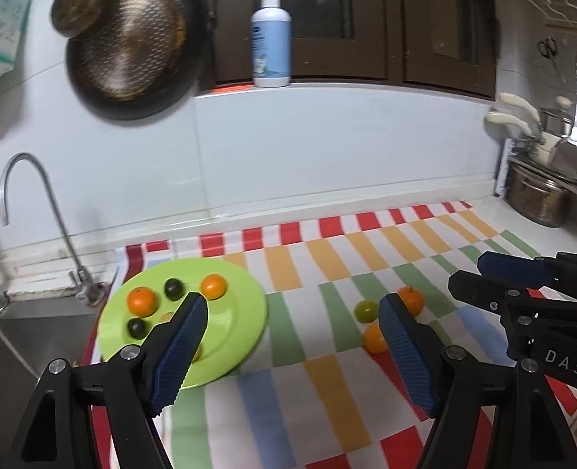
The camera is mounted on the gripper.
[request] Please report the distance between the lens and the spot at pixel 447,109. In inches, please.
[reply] 18.7 inches
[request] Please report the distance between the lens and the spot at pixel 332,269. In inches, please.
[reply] 16.1 inches
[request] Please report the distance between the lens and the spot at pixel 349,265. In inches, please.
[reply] 16.3 inches
